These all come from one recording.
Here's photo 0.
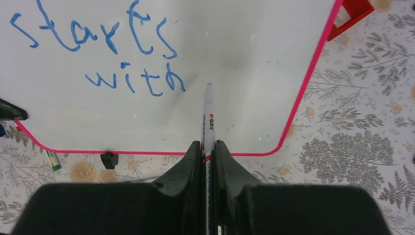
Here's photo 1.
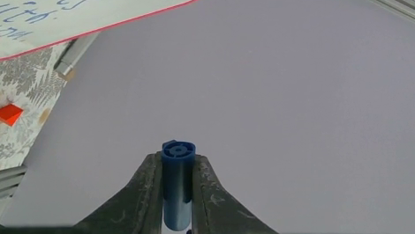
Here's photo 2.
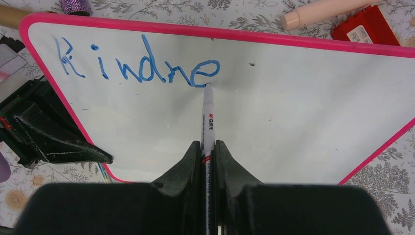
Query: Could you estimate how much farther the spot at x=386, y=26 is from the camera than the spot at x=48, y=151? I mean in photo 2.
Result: 2.6 inches
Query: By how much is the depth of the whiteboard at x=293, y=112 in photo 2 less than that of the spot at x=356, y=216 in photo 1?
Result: 26.3 inches
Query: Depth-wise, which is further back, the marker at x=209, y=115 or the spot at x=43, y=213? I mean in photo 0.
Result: the marker at x=209, y=115
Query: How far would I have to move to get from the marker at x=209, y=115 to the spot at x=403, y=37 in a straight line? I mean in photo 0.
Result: 15.7 inches
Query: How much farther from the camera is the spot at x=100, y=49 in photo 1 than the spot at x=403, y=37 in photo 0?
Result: 20.2 inches
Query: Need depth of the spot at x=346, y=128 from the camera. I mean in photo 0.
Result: 13.5 inches
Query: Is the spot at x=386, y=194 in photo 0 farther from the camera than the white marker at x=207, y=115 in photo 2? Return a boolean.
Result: true
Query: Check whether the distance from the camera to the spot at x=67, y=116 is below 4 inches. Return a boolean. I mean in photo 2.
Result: false
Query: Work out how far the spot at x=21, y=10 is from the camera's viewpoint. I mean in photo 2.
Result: 13.0 inches
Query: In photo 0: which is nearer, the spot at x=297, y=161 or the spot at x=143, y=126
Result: the spot at x=143, y=126
